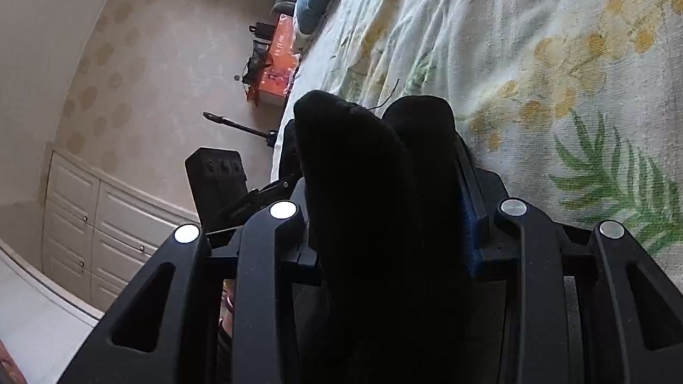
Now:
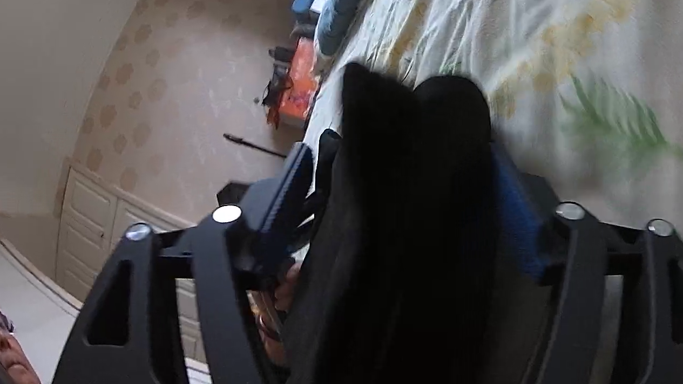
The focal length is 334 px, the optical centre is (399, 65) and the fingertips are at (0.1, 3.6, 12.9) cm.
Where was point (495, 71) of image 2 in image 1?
[475, 86]
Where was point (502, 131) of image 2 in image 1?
[482, 166]
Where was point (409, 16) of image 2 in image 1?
[383, 2]
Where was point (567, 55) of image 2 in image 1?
[566, 82]
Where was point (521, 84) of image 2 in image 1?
[506, 110]
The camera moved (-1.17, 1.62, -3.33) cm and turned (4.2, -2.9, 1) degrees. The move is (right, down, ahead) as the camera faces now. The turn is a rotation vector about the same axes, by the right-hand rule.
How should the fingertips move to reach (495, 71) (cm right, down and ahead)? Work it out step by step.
In image 1: (475, 86)
Lens distortion: small
With the camera's turn undone = (475, 86) rotated by (-4.2, 2.9, -1) degrees = (494, 110)
Disparity in y = 110 - 71 = 39 px
Pixels from centre = 110 - 65 = 45 px
Depth = (focal length * move down - pixels from centre * move ahead) / disparity = (334 * 1.62 - 45 * (-3.33)) / 39 = (541.08 - (-149.85)) / 39 = 690.93 / 39 = 17.7 cm
Right of the camera = (x - centre x) * depth / focal length = (495 - 399) * 17.7 / 334 = 5.1 cm
Down from the camera = (y - centre y) * depth / focal length = (71 - 65) * 17.7 / 334 = 0.3 cm
From the fingertips = (right, down, depth) - fingertips = (5.1, 0.3, 17.7) - (0.1, 3.6, 12.9) = (5.0, -3.3, 4.8) cm
Would the fingertips close on that exact spot? no
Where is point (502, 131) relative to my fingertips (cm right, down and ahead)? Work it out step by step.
In image 1: (482, 166)
Lens distortion: small
With the camera's turn undone = (482, 166) rotated by (-4.2, 2.9, -1) degrees = (505, 193)
Disparity in y = 193 - 131 = 62 px
Pixels from centre = 193 - 65 = 128 px
Depth = (focal length * move down - pixels from centre * move ahead) / disparity = (334 * 1.62 - 128 * (-3.33)) / 62 = (541.08 - (-426.24)) / 62 = 967.32 / 62 = 15.6 cm
Right of the camera: about 5.1 cm
Down from the camera: about 3.2 cm
From the fingertips = (right, down, depth) - fingertips = (5.1, 3.2, 15.6) - (0.1, 3.6, 12.9) = (5.0, -0.4, 2.7) cm
Would the fingertips close on that exact spot? no
